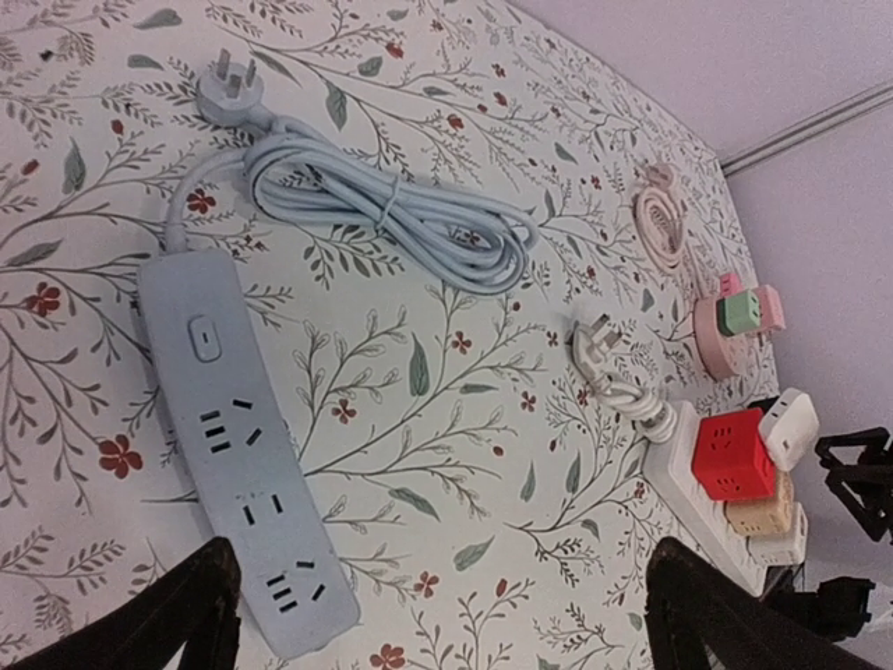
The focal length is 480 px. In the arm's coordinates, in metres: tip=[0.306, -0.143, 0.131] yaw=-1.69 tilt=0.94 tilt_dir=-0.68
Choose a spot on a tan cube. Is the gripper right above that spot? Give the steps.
Tan cube: at (763, 517)
Spot straight below the gripper: (291, 525)
Error right in the picture: about 0.416 m
Error up in the picture: about -0.037 m
Picture right, in the arm's axes = (cos(yaw), sin(yaw)) = (cos(-1.69), sin(-1.69)) = (-0.119, -0.993)
Picture up, in the arm's axes = (-sin(yaw), cos(yaw)) = (0.993, -0.119)
Move = error right * picture right + error up * picture up = 0.416 * (-0.119, -0.993) + (-0.037) * (0.993, -0.119) = (-0.086, -0.409) m
Target = tip + move = (0.306, -0.143) + (-0.086, -0.409) = (0.220, -0.552) m
Length of the move = sqrt((-0.086)^2 + (-0.409)^2) = 0.418 m
Lined up (within 0.02 m)? 0.418 >= 0.02, so no
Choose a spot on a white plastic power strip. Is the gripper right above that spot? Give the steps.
White plastic power strip: at (667, 461)
Spot straight below the gripper: (291, 525)
Error right in the picture: about 0.297 m
Error up in the picture: about 0.027 m
Picture right, in the arm's axes = (cos(yaw), sin(yaw)) = (cos(-1.69), sin(-1.69)) = (-0.119, -0.993)
Picture up, in the arm's axes = (-sin(yaw), cos(yaw)) = (0.993, -0.119)
Move = error right * picture right + error up * picture up = 0.297 * (-0.119, -0.993) + 0.027 * (0.993, -0.119) = (-0.009, -0.298) m
Target = tip + move = (0.306, -0.143) + (-0.009, -0.298) = (0.297, -0.441) m
Length of the move = sqrt((-0.009)^2 + (-0.298)^2) = 0.298 m
Lined up (within 0.02 m)? 0.298 >= 0.02, so no
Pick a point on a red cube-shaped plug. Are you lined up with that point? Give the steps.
Red cube-shaped plug: at (733, 466)
Spot straight below the gripper: (291, 525)
Error right in the picture: about 0.334 m
Error up in the picture: about 0.016 m
Picture right, in the arm's axes = (cos(yaw), sin(yaw)) = (cos(-1.69), sin(-1.69)) = (-0.119, -0.993)
Picture up, in the arm's axes = (-sin(yaw), cos(yaw)) = (0.993, -0.119)
Move = error right * picture right + error up * picture up = 0.334 * (-0.119, -0.993) + 0.016 * (0.993, -0.119) = (-0.024, -0.334) m
Target = tip + move = (0.306, -0.143) + (-0.024, -0.334) = (0.282, -0.477) m
Length of the move = sqrt((-0.024)^2 + (-0.334)^2) = 0.335 m
Lined up (within 0.02 m)? 0.335 >= 0.02, so no
